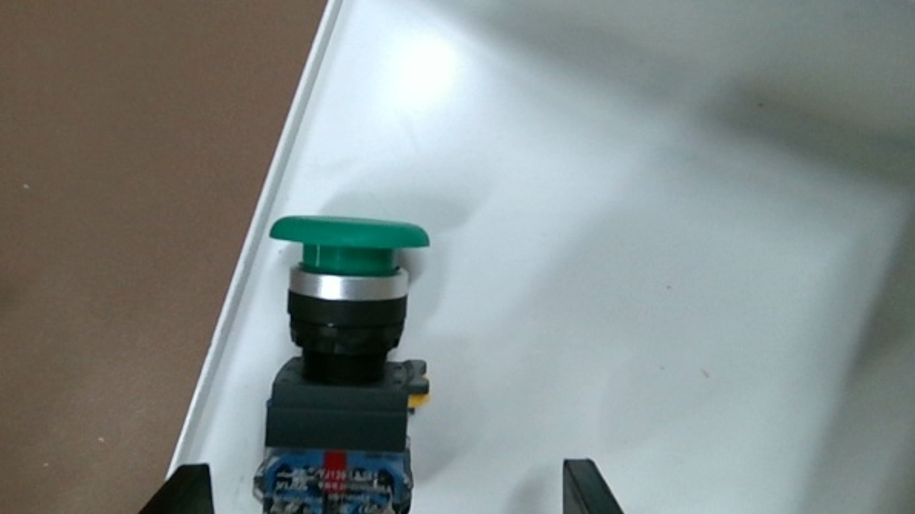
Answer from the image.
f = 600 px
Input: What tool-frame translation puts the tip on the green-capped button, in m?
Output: 0.008 to the left, then 0.065 up, then 0.028 back
